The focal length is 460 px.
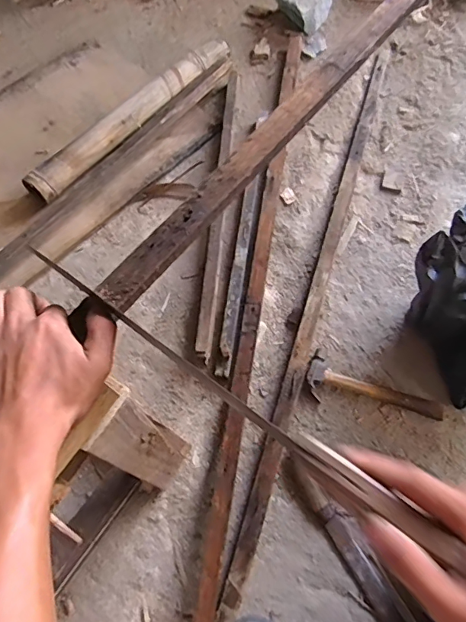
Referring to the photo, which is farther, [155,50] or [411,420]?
[155,50]

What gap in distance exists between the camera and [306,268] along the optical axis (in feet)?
3.04

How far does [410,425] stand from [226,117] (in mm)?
742

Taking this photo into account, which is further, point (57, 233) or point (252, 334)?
point (57, 233)

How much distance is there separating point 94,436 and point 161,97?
0.84m

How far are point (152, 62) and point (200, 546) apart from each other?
1.07 meters

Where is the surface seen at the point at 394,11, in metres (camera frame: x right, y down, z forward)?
(0.194, -0.357, 0.546)

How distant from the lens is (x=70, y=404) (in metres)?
0.35

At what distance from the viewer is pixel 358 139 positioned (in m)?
1.02

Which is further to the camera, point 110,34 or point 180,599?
point 110,34

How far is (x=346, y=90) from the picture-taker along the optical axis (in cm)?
106.7

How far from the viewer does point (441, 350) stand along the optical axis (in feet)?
2.64

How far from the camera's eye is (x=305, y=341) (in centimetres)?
83.8

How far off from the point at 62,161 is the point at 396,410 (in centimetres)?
79.4

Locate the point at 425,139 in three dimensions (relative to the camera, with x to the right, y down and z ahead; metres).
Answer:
(0.443, -0.392, 1.040)

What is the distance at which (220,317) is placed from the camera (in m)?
0.86

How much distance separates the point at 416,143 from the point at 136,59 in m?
0.71

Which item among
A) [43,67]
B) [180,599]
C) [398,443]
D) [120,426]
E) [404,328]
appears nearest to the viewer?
[120,426]

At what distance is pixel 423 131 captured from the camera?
3.434 ft

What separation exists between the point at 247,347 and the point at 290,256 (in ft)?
0.74

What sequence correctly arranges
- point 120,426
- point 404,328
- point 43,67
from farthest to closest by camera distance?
point 43,67 → point 404,328 → point 120,426

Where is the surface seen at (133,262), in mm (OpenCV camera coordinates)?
(-90, -43, 421)

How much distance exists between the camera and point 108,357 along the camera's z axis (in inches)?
14.54
